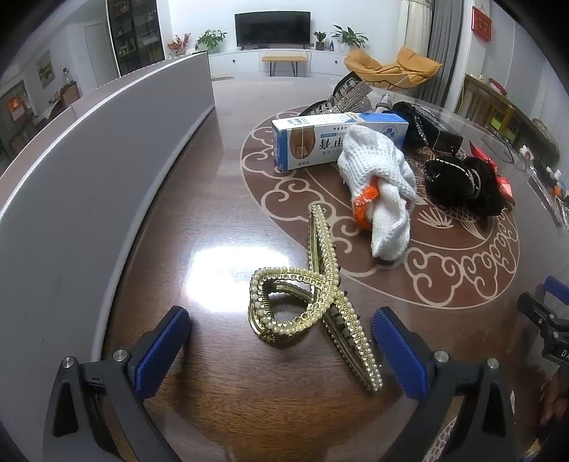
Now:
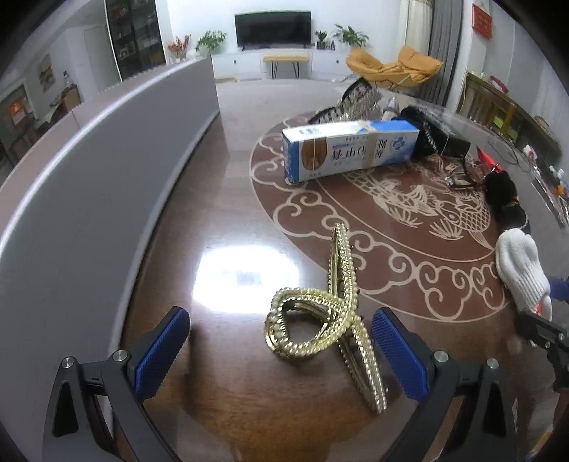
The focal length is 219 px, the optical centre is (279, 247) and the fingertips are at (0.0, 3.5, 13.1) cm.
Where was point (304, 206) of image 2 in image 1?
[292, 192]
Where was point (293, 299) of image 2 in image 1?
[274, 279]
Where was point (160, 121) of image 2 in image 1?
[156, 111]
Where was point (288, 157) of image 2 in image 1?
[277, 145]
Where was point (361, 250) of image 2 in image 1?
[347, 234]
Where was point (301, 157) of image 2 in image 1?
[290, 145]
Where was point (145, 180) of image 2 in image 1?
[139, 167]
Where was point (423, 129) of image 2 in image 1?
[413, 122]
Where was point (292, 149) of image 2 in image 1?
[281, 138]
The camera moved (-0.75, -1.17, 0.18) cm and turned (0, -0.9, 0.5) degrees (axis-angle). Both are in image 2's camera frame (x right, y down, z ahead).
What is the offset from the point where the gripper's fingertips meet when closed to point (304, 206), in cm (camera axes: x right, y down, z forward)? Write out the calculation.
Match in image 1: (292, 192)
Lens distortion: small
Without the rotation = (292, 192) rotated by (0, 0.9, -0.5) degrees = (295, 192)
Disparity in y = 192 - 206 = -14 px
Pixels from centre = 192 - 247 = -55 px
Depth = (focal length · move down - pixels from centre · move ahead) / disparity = (219 · (-1.17) - (-55) · 0.18) / (-14) = (-256.23 - (-9.9)) / (-14) = -246.33 / (-14) = 17.6 cm
Right of the camera = (x - centre x) · depth / focal length = (304 - 279) · 17.6 / 219 = 2.0 cm
Down from the camera = (y - centre y) · depth / focal length = (206 - 247) · 17.6 / 219 = -3.3 cm
From the fingertips = (right, down, depth) - fingertips = (2.0, -3.3, 17.6) - (0.0, 3.5, 13.1) = (2.0, -6.8, 4.5) cm
Between the fingers? no
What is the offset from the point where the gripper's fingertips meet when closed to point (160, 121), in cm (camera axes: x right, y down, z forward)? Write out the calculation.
Match in image 1: (156, 111)
Lens distortion: too large to triangulate
Estimated depth ≈ 14.4 cm
Right of the camera ≈ -10.2 cm
Down from the camera ≈ -10.8 cm
From the fingertips = (right, down, depth) - fingertips = (-10.2, -10.8, 14.4) - (0.0, 3.5, 13.1) = (-10.2, -14.3, 1.3) cm
Between the fingers? no
